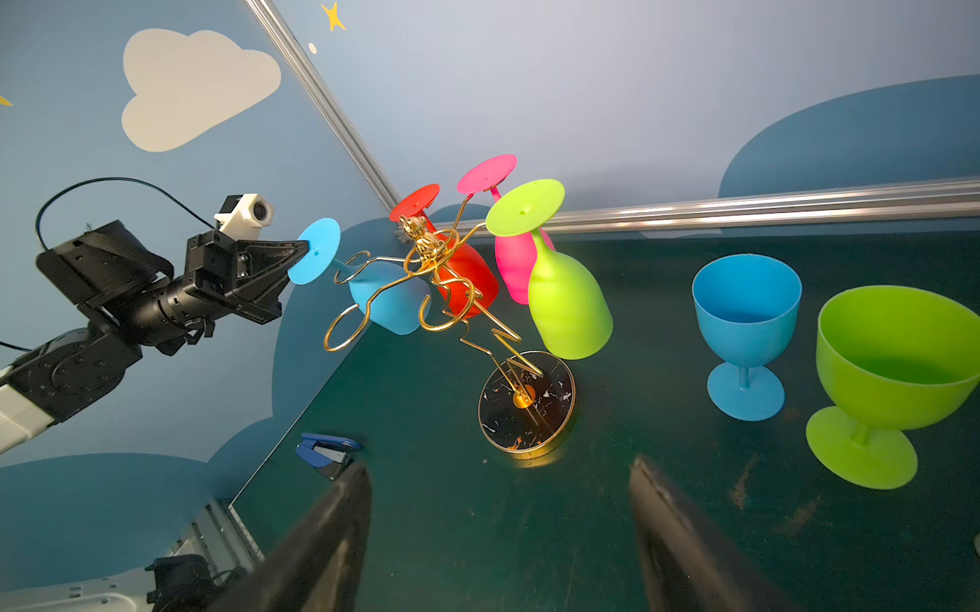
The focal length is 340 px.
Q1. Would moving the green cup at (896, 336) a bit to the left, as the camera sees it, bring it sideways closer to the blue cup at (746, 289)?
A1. yes

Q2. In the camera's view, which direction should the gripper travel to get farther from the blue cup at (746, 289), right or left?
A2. left

